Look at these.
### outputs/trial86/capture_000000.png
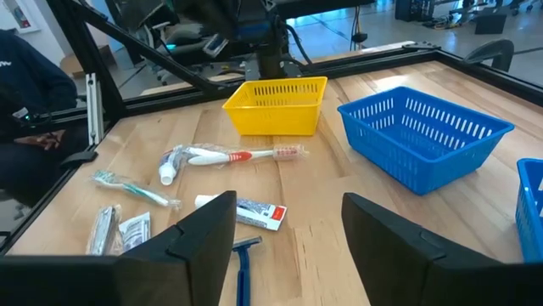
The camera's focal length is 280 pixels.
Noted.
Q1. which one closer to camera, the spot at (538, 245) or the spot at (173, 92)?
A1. the spot at (538, 245)

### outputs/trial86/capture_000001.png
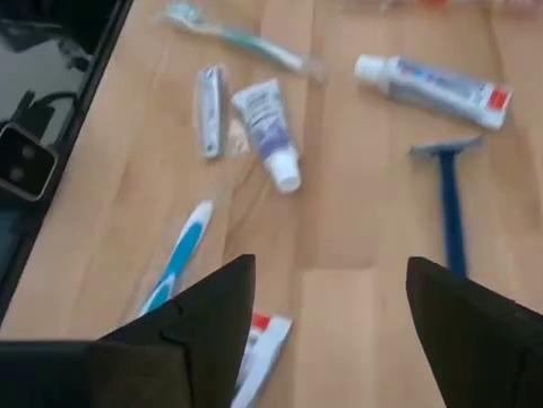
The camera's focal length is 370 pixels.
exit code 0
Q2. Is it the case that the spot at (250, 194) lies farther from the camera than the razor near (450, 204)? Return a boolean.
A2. true

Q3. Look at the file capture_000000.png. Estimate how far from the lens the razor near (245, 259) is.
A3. approximately 25.4 cm

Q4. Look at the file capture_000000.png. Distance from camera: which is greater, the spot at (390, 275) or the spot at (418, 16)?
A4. the spot at (418, 16)

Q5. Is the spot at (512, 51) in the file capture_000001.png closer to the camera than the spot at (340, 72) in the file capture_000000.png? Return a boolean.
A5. true

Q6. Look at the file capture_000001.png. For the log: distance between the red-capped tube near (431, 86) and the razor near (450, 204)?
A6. approximately 8.1 cm

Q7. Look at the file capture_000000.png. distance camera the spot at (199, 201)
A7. approximately 31.5 cm

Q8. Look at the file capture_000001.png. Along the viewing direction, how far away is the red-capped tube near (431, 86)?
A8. approximately 22.9 cm

